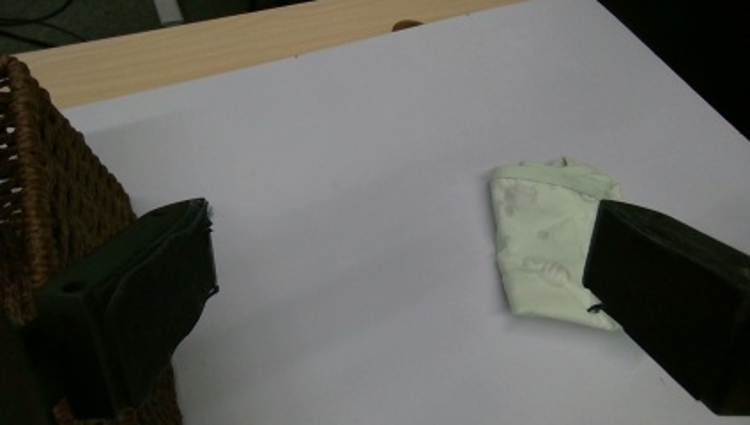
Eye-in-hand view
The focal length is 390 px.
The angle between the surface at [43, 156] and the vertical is 0 degrees.
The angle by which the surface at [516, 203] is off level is 17 degrees.
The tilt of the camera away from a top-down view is 28 degrees.
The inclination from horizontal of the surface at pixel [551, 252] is 17 degrees.
